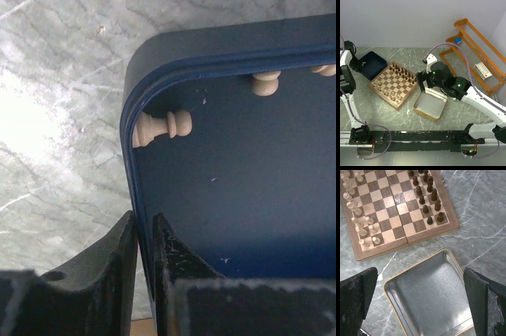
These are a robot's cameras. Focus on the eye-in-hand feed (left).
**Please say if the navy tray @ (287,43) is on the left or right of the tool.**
The answer is right.

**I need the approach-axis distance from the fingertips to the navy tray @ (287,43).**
It's 0.017 metres.

